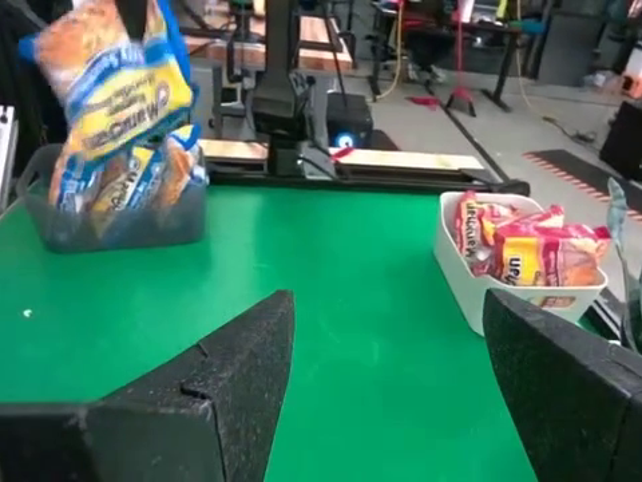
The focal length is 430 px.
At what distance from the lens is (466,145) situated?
3375 millimetres

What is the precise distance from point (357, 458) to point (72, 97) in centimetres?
38.9

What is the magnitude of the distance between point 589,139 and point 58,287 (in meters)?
4.318

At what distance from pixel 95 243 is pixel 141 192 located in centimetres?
8.1

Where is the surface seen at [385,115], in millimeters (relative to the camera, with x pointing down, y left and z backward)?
(-1082, -567, -3773)

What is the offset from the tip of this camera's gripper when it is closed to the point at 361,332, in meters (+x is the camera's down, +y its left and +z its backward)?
(0.076, -0.023, -0.346)

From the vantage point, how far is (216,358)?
0.073 metres

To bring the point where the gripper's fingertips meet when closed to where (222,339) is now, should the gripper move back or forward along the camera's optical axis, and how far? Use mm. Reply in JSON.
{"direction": "back", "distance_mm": 27}

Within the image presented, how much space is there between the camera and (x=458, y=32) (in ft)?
13.741

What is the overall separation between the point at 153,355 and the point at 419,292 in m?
0.291

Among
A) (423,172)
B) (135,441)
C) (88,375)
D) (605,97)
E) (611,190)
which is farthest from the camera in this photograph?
(605,97)

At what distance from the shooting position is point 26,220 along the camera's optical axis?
1.893ft

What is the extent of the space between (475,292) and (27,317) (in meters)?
0.440

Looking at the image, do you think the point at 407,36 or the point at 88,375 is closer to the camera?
the point at 88,375

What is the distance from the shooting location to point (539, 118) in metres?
4.178

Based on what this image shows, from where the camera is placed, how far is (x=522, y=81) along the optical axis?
200.72 inches

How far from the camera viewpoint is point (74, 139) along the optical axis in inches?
17.26

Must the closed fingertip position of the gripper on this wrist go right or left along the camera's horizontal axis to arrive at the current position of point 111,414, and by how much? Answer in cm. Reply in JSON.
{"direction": "left", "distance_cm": 3.8}

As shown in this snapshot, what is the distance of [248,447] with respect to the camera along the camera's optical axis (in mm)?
72

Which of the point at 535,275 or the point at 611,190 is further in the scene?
the point at 535,275

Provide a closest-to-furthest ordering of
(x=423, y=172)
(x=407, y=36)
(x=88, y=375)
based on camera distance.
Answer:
(x=88, y=375)
(x=423, y=172)
(x=407, y=36)

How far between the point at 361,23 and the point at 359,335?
4.755m

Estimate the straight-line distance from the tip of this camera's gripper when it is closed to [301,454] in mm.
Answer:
278

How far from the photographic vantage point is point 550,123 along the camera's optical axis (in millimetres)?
4076

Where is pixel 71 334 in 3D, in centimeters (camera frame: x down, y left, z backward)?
(8.6, 23.0, -42.8)

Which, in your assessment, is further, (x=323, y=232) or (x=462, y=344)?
(x=323, y=232)

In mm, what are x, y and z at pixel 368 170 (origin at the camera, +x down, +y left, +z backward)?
(-123, -85, -769)
